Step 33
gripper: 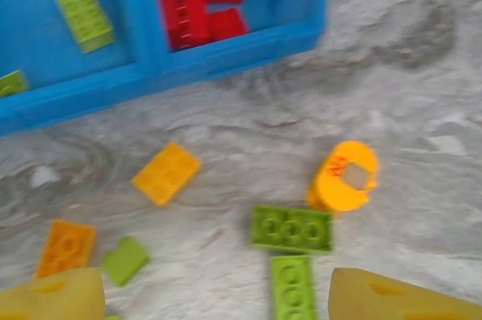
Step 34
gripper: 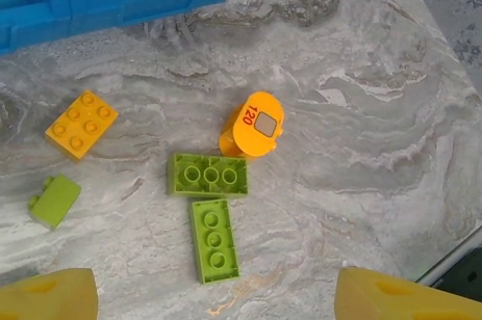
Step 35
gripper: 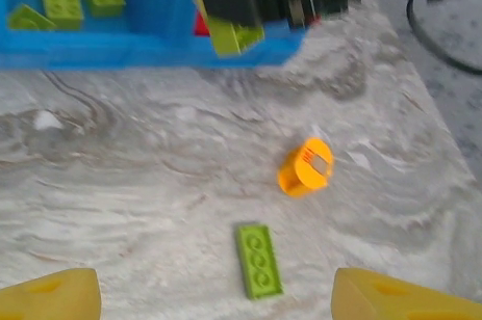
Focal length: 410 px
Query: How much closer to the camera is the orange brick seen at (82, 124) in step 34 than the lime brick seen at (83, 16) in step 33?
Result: 7.0 cm
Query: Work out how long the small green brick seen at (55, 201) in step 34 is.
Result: roughly 3.3 cm
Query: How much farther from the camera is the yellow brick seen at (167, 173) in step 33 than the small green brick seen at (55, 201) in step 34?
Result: 5.5 cm
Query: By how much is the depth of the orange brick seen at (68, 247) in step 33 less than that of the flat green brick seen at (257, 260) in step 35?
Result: 7.0 cm
